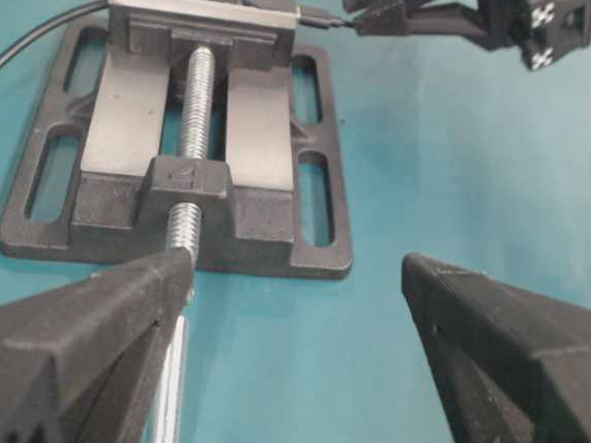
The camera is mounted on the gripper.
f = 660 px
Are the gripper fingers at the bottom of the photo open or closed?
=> Open
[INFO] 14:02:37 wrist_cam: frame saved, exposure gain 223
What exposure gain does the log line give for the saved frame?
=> The log line gives an exposure gain of 223.
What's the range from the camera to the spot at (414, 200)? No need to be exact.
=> 37 centimetres
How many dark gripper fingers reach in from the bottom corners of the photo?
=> Two
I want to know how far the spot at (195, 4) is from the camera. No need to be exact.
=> 35 centimetres
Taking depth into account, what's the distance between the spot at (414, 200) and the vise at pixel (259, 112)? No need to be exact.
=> 10 centimetres
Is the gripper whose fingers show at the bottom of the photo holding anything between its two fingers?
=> No, there is nothing held between its two fingers.
